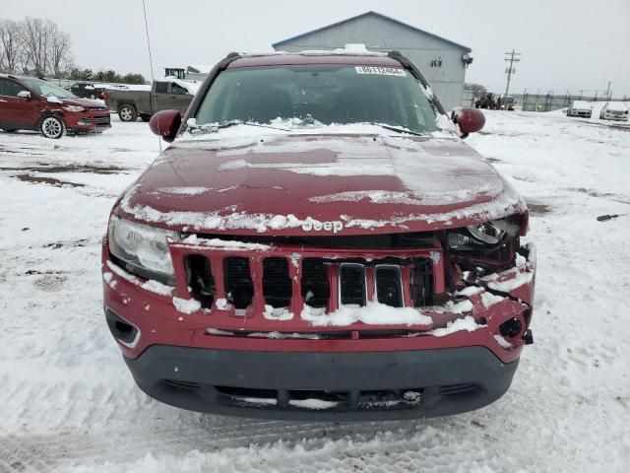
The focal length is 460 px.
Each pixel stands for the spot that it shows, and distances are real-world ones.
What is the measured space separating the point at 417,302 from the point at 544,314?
184 cm

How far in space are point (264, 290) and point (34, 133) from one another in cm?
1442

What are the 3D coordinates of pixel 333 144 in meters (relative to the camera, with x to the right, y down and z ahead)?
(0.09, -0.45, 2.22)

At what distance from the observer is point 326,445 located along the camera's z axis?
181 centimetres

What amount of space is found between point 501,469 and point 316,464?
694mm

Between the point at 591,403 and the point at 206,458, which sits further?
the point at 591,403

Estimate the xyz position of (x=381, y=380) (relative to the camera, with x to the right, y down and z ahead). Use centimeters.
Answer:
(21, 46, 145)

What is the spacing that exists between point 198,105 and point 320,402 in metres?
2.12

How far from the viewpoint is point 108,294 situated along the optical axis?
5.51ft

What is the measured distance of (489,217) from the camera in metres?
1.58

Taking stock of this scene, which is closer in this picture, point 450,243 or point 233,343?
point 233,343

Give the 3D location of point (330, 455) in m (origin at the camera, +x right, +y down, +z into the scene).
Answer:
(0.06, 0.85, 1.77)

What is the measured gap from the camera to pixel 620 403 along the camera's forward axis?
2.11m

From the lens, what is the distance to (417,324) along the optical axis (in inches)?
57.2

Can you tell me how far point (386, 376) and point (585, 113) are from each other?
33594 mm

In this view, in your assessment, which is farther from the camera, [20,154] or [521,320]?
[20,154]

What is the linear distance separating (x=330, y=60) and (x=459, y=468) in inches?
102

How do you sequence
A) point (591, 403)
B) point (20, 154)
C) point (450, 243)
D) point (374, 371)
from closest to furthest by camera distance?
point (374, 371)
point (450, 243)
point (591, 403)
point (20, 154)

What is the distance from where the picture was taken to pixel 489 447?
5.98ft

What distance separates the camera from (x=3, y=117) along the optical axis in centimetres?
1188

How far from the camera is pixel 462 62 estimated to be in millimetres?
27328

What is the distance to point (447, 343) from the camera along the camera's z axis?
146 centimetres

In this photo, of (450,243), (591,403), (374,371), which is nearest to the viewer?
(374,371)
